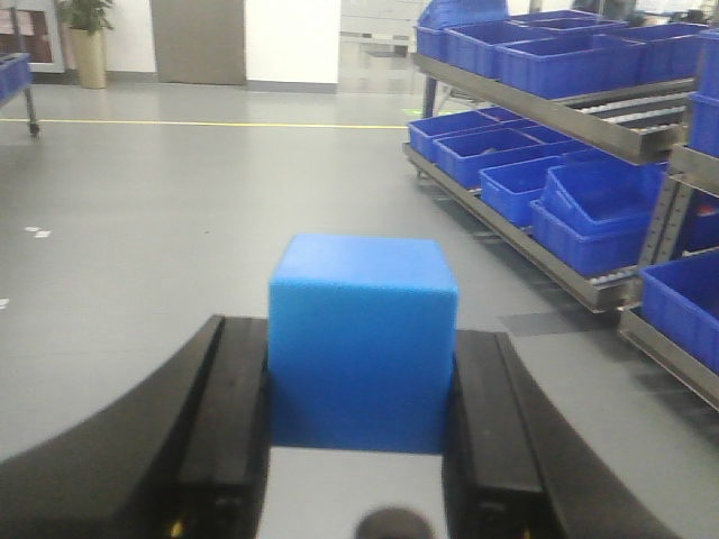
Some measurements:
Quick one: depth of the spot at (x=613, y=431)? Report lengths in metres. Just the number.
1.547
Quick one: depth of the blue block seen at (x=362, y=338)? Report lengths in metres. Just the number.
0.098
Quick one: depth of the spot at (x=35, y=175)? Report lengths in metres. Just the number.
3.051
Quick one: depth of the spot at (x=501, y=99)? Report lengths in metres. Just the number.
2.303
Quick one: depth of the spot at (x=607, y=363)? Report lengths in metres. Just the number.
1.821
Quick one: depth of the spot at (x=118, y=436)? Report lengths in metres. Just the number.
0.076
